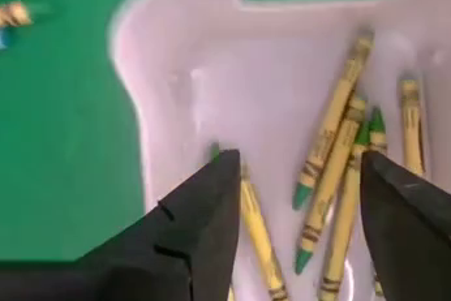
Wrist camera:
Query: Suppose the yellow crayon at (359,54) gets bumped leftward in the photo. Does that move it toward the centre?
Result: yes
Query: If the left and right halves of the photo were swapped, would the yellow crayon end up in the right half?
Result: no
